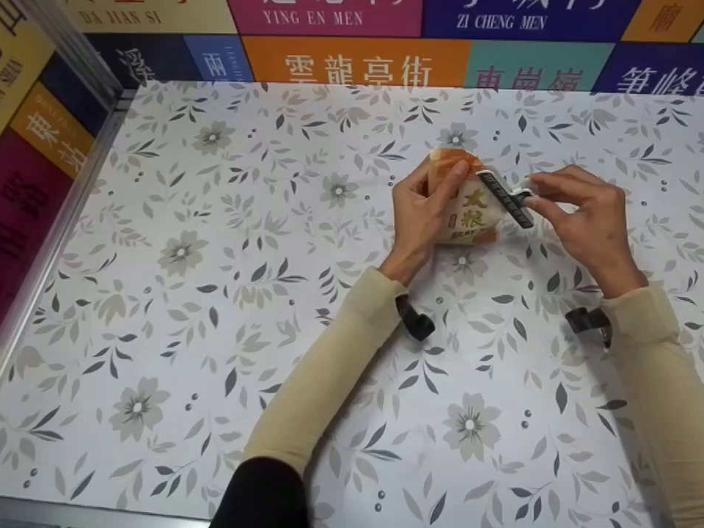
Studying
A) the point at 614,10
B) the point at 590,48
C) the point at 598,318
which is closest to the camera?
the point at 598,318

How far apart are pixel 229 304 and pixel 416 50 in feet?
1.666

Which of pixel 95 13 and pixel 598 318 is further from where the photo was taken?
pixel 95 13

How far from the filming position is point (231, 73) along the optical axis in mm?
734

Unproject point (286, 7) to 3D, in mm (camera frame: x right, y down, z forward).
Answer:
(-101, -399, 616)

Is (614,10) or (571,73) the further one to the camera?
(571,73)

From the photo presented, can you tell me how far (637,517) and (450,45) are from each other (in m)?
0.689

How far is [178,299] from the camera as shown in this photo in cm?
56.5

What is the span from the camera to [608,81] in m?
0.641

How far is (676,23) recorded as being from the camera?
0.545m

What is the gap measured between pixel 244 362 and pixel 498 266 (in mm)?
373

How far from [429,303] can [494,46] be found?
0.437 meters

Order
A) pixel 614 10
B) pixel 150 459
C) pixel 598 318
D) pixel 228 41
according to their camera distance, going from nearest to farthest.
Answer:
pixel 598 318, pixel 150 459, pixel 614 10, pixel 228 41

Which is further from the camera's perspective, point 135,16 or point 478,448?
point 135,16

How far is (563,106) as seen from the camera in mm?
653

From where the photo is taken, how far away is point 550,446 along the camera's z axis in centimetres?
44.3

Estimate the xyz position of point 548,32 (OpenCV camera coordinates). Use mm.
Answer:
(304, -358, 588)

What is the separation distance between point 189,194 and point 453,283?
443 mm

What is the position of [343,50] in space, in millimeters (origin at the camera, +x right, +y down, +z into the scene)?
(-14, -363, 667)

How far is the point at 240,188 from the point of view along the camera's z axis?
0.640 meters

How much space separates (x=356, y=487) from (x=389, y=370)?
0.139 metres

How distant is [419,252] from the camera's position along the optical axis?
452 mm

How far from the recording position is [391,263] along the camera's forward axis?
0.451 metres
